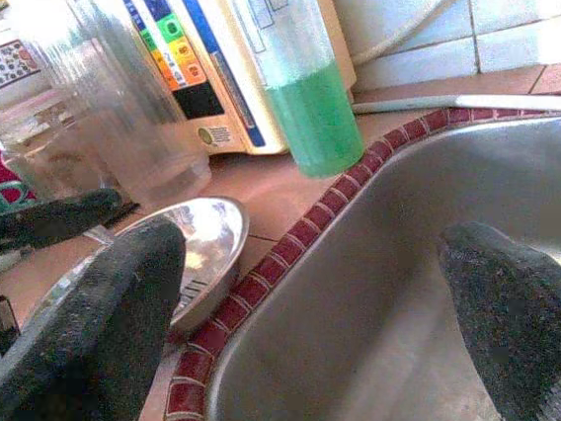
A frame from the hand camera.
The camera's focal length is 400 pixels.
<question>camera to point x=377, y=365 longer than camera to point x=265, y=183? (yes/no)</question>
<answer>no</answer>
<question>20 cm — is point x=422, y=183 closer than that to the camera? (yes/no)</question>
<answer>no</answer>
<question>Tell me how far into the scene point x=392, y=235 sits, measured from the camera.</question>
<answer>roughly 34.2 cm</answer>
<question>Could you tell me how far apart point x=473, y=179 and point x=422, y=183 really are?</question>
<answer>roughly 4.3 cm</answer>
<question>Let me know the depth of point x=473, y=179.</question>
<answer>roughly 33.6 cm</answer>
